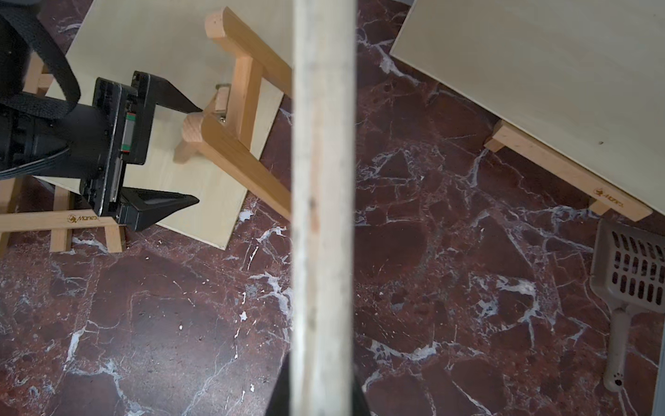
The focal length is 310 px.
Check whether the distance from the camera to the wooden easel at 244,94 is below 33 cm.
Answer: Yep
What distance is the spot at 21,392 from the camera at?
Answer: 39.8 cm or so.
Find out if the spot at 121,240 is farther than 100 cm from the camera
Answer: Nope
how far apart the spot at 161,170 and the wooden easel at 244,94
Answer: About 24.3 cm, straight-line.
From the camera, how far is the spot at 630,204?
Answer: Its depth is about 39.5 cm.
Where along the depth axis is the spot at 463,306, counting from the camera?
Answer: I'd say 43.4 cm.
